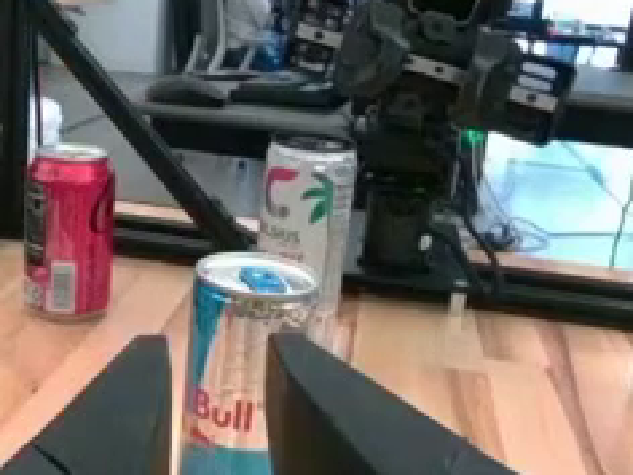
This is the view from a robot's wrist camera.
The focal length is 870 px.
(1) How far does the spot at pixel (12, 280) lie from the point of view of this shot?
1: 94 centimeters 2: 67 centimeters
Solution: 2
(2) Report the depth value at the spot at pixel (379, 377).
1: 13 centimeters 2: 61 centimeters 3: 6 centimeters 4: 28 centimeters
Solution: 2
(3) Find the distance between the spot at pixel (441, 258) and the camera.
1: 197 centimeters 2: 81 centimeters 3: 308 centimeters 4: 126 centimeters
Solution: 2
